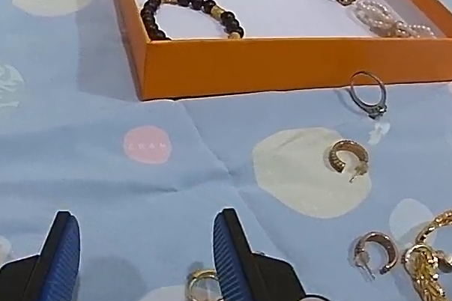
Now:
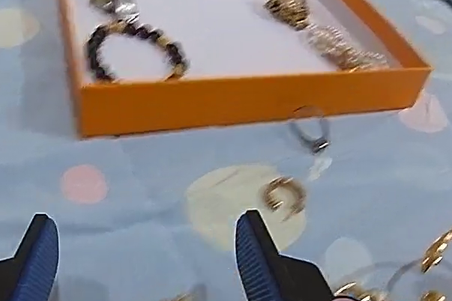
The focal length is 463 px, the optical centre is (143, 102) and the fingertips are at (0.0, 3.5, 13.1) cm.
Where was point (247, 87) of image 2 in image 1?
[309, 50]
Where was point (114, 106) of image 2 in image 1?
[175, 69]
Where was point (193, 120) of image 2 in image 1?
[254, 84]
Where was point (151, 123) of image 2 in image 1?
[213, 86]
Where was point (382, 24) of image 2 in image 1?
out of view
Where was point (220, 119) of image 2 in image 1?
[280, 84]
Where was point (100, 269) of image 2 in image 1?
[165, 232]
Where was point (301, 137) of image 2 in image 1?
[358, 103]
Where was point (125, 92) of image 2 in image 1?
[186, 54]
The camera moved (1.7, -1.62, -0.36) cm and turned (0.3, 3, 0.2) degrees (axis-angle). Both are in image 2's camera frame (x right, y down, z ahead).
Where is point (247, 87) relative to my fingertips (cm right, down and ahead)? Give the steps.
Same point in image 1: (309, 50)
Lens distortion: too large to triangulate
Estimated depth ≈ 21.1 cm
Right of the camera = (x − centre x) × depth ÷ focal length = (247 − 143) × 21.1 ÷ 463 = 4.7 cm
Down from the camera = (y − centre y) × depth ÷ focal length = (87 − 102) × 21.1 ÷ 463 = -0.7 cm
From the fingertips = (right, down, depth) − fingertips = (4.7, -0.7, 21.1) − (0.0, 3.5, 13.1) = (4.7, -4.2, 8.0) cm
Between the fingers? no
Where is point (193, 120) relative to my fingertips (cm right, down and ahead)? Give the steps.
Same point in image 1: (254, 84)
Lens distortion: small
With the camera's turn undone = (254, 84) rotated by (-0.3, -3, -0.2) degrees = (229, 86)
Shift in x = 229 − 193 = 36 px
Pixels from centre = 229 − 143 = 86 px
Depth = (focal length × move right − pixels from centre × move ahead) ÷ shift = (463 × 1.7 − 86 × (-0.36)) ÷ 36 = (787.1 − (-30.96)) ÷ 36 = 818.06 ÷ 36 = 22.7 cm
Right of the camera = (x − centre x) × depth ÷ focal length = (193 − 143) × 22.7 ÷ 463 = 2.5 cm
Down from the camera = (y − centre y) × depth ÷ focal length = (120 − 102) × 22.7 ÷ 463 = 0.9 cm
From the fingertips = (right, down, depth) − fingertips = (2.5, 0.9, 22.7) − (0.0, 3.5, 13.1) = (2.5, -2.6, 9.6) cm
Between the fingers? no
